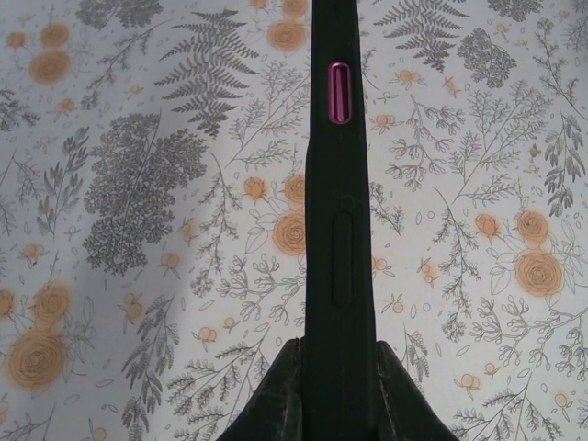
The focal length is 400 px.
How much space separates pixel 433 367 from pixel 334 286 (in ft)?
0.86

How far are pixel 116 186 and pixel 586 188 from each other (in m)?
0.42

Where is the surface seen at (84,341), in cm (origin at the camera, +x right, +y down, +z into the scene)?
(-16.1, 9.3, 32.1)

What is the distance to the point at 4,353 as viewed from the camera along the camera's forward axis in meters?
0.32

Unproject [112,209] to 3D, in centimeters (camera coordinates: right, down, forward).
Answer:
(-15.6, -1.0, 35.8)

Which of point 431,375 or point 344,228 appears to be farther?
point 431,375

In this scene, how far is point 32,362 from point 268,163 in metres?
0.24

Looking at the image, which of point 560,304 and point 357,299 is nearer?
point 357,299

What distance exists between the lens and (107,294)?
1.092 ft

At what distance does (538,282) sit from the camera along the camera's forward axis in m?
0.31

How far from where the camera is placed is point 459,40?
39.4 cm

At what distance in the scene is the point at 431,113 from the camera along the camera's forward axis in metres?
0.37

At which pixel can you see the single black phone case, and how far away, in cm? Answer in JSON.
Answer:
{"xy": [340, 230], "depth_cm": 7.5}

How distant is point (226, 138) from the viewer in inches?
14.73

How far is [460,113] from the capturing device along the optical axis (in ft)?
1.20

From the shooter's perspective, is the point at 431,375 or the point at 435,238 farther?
the point at 435,238

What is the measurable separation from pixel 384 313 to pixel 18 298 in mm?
293

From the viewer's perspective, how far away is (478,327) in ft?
0.98
